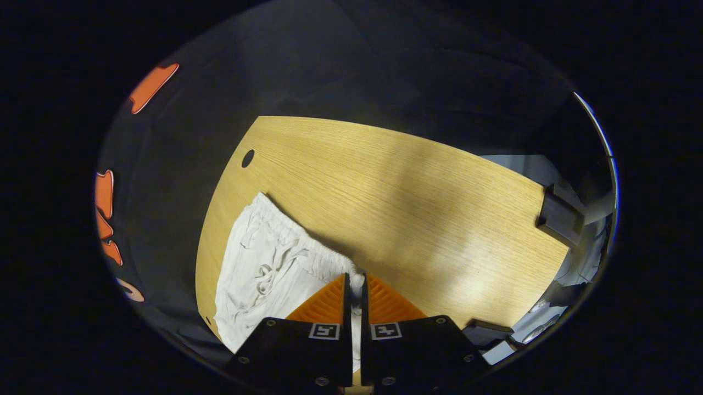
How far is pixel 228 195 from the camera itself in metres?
0.375

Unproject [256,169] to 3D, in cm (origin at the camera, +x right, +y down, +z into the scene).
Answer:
(-21.6, -8.4, 34.1)

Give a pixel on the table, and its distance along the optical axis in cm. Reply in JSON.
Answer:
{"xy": [395, 191], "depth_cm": 19.7}

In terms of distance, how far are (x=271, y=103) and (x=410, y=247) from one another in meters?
0.591

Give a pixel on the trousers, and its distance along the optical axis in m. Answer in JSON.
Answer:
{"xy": [263, 274], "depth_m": 0.227}

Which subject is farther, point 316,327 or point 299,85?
point 299,85

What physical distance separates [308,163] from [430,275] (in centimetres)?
24.8

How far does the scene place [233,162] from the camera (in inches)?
16.48

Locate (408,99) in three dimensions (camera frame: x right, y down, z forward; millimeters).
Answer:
(213, -452, 540)

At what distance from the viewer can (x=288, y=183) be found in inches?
10.89

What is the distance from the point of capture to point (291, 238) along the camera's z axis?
22.3 centimetres

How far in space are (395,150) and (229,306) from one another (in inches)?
19.20

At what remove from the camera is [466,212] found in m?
0.156

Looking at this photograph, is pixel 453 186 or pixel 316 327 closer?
pixel 316 327

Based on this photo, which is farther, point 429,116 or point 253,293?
point 429,116

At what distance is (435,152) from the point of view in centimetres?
18.9

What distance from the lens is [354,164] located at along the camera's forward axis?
0.232 metres

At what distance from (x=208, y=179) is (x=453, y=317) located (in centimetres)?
65.2

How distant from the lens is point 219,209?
1.247 feet
